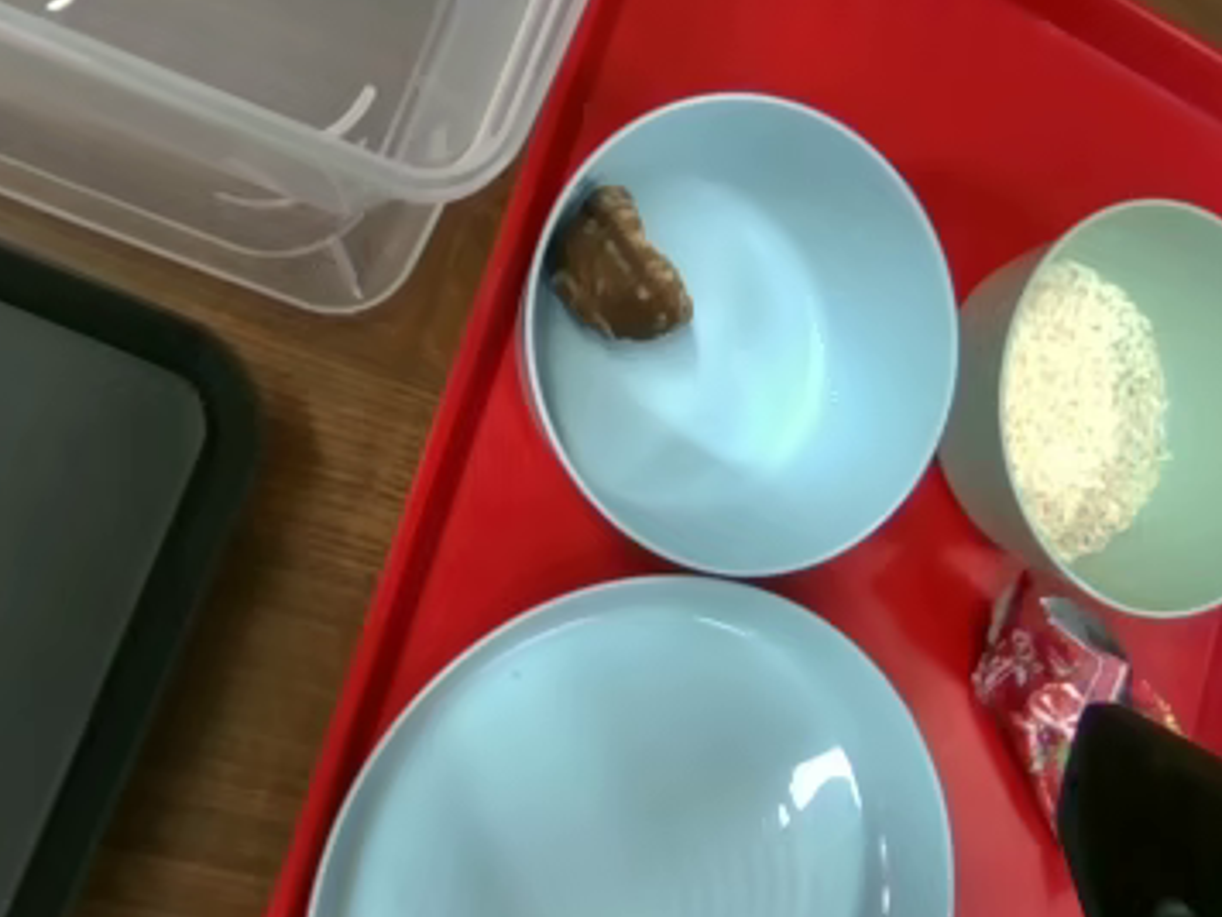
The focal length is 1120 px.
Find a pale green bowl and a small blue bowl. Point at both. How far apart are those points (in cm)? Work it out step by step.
Pale green bowl: pixel (1165, 248), depth: about 33.9 cm
Small blue bowl: pixel (746, 431), depth: about 32.3 cm
Difference in the image plane: about 14.3 cm
Depth difference = 33.9 - 32.3 = 1.6 cm
Total distance = sqrt(difference in the image plane^2 + depth difference^2) = sqrt(14.3^2 + 1.6^2) = 14.4 cm
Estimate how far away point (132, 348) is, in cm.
27.5
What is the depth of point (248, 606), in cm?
28.4
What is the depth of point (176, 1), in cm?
28.1
